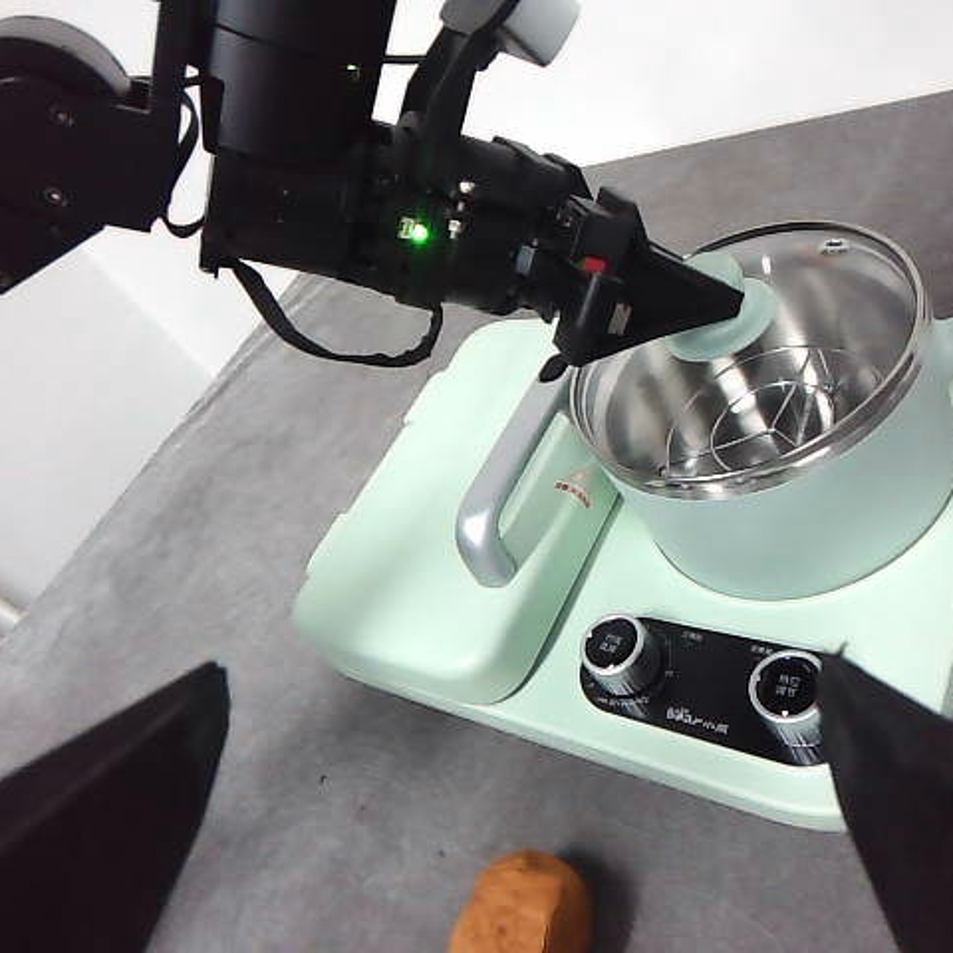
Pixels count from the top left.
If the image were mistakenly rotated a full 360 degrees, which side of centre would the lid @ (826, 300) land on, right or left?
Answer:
Right.
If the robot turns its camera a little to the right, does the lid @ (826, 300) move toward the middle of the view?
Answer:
Yes.
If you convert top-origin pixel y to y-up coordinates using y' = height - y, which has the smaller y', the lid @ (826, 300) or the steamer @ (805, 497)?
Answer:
The steamer.
